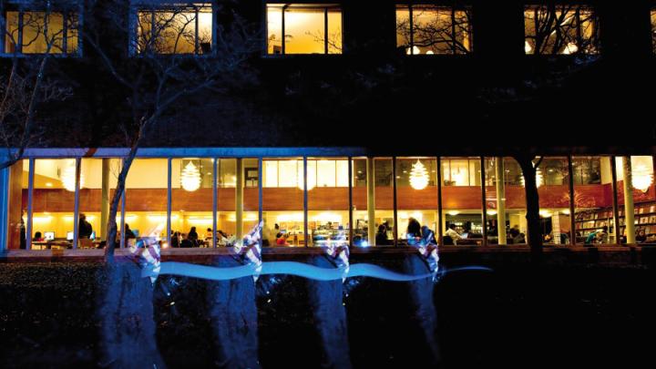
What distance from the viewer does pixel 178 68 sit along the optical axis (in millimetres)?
14727

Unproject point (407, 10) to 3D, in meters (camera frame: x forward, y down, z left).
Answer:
(16.42, -5.25, -2.40)

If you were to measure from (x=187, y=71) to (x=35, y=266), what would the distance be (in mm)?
7047

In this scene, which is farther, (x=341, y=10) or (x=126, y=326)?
(x=341, y=10)

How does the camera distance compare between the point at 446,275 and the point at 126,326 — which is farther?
the point at 446,275

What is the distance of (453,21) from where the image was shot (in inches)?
575

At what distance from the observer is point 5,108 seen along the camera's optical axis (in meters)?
12.7

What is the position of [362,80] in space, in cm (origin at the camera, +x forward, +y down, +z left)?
(1555, -297, -98)

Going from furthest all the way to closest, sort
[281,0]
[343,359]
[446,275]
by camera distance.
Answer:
1. [281,0]
2. [446,275]
3. [343,359]

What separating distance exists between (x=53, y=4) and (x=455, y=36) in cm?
984

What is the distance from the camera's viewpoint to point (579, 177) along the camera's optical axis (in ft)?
54.6

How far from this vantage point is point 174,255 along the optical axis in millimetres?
15297

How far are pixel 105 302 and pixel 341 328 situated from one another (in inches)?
159

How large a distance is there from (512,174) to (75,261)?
12943 millimetres

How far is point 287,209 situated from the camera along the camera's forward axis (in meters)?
16.2

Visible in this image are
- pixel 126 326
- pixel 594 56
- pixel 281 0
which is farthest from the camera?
pixel 281 0

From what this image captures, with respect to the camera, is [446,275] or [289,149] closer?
[446,275]

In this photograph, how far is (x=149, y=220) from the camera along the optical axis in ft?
55.0

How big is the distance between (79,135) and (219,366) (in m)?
10.8

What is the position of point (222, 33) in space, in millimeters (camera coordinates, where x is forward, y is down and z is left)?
(15812, -4393, 3057)

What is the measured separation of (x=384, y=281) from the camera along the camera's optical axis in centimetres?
973

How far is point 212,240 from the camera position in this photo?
15914mm

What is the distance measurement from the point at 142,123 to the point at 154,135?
2.13 m
